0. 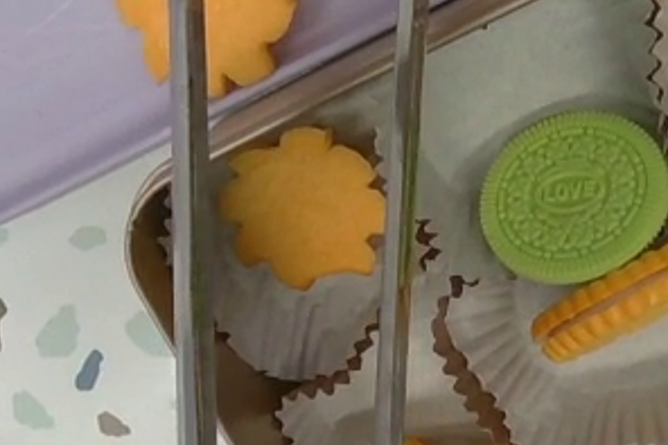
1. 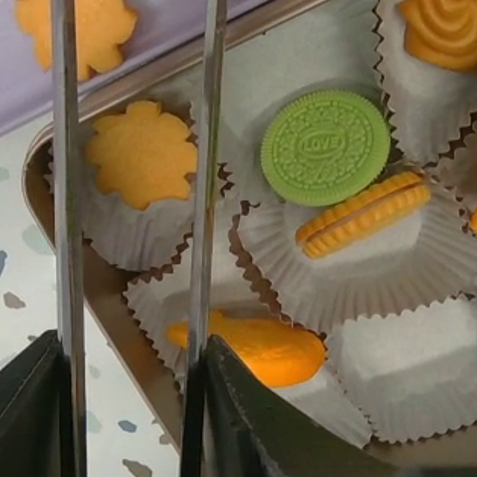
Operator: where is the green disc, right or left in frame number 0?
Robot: right
